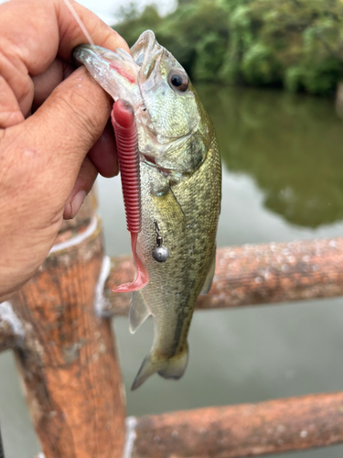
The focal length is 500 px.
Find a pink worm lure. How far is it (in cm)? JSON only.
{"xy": [129, 183], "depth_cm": 25.7}
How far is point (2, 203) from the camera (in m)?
0.236
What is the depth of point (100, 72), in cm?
26.1
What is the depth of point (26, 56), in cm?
26.0
